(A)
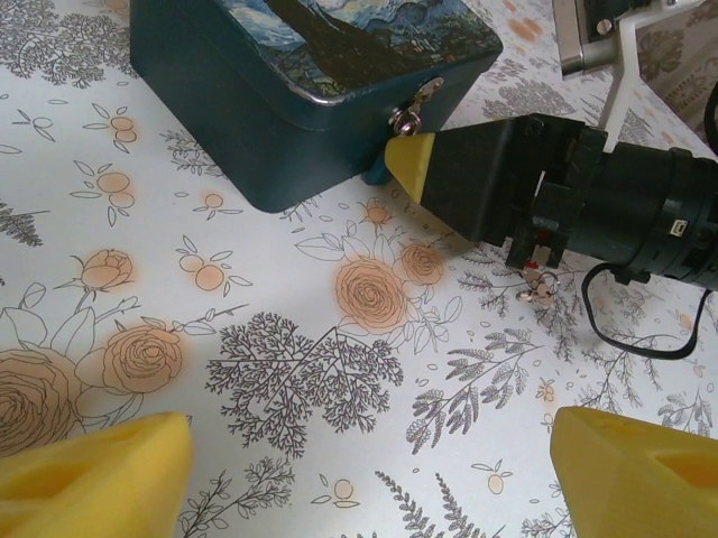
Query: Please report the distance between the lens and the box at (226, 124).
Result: approximately 0.202 metres
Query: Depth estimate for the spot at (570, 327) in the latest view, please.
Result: approximately 0.274 metres
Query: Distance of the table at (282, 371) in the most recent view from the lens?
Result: approximately 0.182 metres
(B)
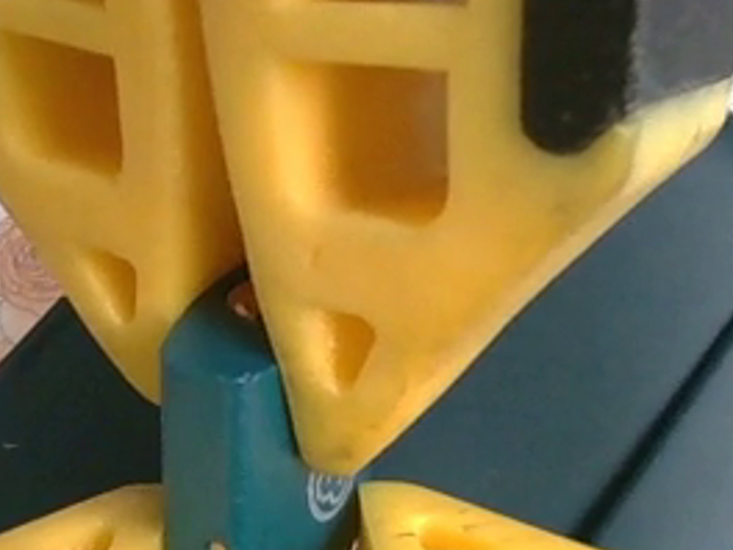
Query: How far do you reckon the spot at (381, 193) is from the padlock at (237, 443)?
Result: approximately 0.020 metres
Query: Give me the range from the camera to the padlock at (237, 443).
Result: approximately 0.077 metres
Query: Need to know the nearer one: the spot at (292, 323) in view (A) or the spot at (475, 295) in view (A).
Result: the spot at (292, 323) in view (A)
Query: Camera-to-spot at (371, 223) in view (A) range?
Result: approximately 0.248 metres
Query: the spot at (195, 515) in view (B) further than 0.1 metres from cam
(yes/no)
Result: no
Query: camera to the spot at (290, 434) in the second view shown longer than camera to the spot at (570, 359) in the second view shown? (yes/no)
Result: no
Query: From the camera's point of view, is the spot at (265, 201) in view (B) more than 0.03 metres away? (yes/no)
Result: yes
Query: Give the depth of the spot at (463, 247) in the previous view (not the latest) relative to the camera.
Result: approximately 0.270 metres
